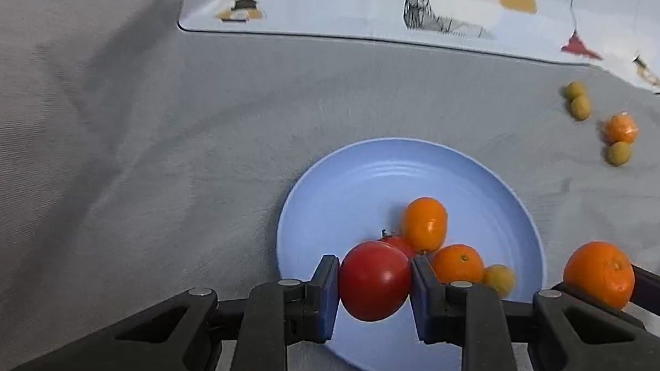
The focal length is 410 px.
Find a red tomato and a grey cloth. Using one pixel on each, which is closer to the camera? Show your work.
Red tomato: at (375, 271), depth ≈ 12.9 cm
Grey cloth: at (131, 155), depth ≈ 30.0 cm
Compare the depths: 12.9 < 30.0
Closer to the camera: red tomato
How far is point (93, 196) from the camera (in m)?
0.254
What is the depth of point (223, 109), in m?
0.353
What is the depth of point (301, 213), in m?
0.286
